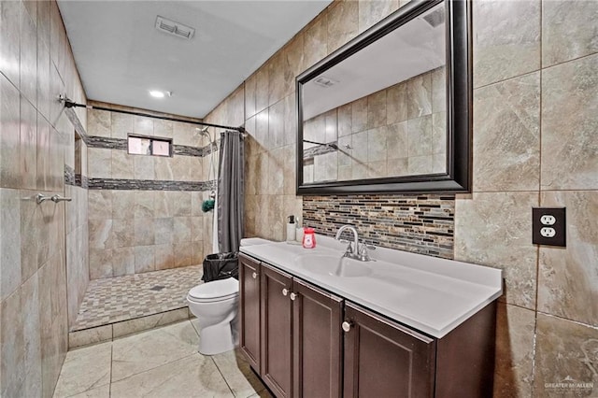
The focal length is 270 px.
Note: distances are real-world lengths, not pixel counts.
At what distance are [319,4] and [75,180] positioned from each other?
2735 mm

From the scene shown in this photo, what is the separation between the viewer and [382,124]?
150cm

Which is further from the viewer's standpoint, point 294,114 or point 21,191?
point 294,114

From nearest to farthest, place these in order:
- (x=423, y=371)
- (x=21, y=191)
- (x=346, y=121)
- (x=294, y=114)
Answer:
(x=423, y=371), (x=21, y=191), (x=346, y=121), (x=294, y=114)

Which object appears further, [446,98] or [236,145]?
[236,145]

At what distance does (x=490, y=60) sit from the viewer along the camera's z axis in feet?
3.49

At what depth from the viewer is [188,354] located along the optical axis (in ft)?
6.77

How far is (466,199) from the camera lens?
3.73 feet

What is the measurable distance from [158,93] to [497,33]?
3532mm

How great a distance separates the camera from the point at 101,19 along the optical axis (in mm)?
2010

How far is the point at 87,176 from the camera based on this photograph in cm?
348

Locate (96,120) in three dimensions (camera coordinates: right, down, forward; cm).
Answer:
(-273, -105, 360)

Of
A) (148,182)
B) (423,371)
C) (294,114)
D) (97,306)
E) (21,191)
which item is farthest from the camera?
(148,182)

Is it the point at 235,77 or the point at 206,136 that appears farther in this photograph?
the point at 206,136

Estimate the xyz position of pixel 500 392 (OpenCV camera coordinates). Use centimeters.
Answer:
(78, 75, 103)

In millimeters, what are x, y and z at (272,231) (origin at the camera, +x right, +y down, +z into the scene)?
(-249, 302, 2500)

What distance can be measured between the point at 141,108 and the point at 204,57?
6.56 ft

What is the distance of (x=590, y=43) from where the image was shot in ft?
2.77

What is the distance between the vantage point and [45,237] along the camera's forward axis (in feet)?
5.07

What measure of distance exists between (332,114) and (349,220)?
73 cm

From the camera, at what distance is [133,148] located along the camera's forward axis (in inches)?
156

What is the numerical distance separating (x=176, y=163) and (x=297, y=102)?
2829 millimetres

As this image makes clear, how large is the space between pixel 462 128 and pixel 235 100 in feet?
9.02
